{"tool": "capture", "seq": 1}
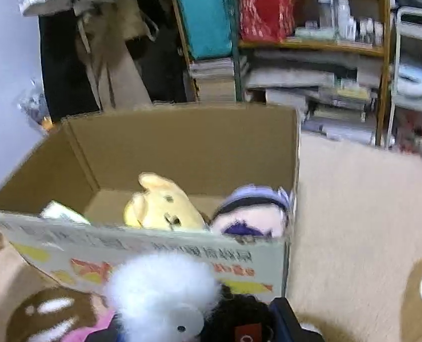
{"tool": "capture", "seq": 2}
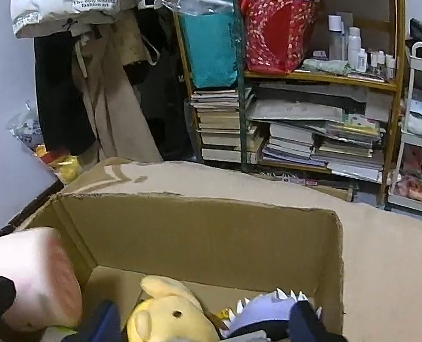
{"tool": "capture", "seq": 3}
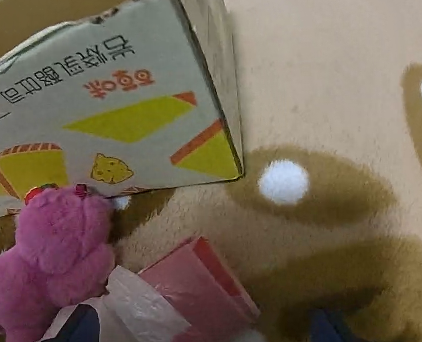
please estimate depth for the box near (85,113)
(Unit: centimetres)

11.5 cm

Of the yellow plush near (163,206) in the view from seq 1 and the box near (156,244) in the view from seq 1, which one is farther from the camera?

the yellow plush

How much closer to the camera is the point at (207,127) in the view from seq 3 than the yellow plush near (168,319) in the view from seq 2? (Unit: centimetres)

6.8 cm

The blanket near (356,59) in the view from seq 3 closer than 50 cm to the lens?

yes

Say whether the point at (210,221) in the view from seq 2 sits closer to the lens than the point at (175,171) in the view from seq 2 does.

yes

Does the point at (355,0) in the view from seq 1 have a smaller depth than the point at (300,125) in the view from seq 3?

no

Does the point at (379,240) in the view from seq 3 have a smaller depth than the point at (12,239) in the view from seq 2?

yes

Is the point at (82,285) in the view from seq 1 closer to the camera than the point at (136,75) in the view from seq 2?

yes

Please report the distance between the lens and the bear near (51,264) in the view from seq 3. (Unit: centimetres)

13.6 cm

